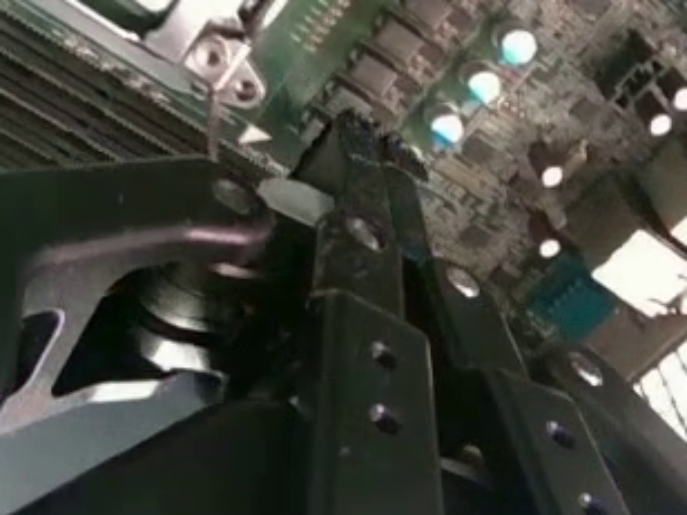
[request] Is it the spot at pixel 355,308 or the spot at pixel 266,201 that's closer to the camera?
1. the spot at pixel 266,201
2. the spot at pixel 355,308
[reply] 2
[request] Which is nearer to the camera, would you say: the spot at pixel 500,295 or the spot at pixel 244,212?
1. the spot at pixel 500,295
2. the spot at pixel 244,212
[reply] 2
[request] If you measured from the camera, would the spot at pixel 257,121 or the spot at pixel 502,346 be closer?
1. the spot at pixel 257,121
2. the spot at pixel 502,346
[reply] 2
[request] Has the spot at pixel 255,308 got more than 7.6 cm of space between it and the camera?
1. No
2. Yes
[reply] 2
